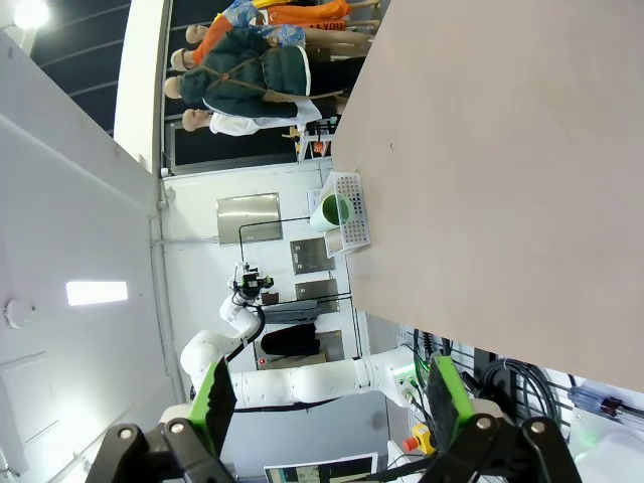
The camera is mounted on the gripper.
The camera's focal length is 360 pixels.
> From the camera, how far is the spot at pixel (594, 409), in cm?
36.7cm
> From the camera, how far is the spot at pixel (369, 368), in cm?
102.8cm
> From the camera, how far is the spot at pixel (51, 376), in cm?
175.1cm
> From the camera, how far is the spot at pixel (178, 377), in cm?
402.0cm
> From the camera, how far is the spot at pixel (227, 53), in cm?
193.5cm
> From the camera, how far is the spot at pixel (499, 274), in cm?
39.7cm
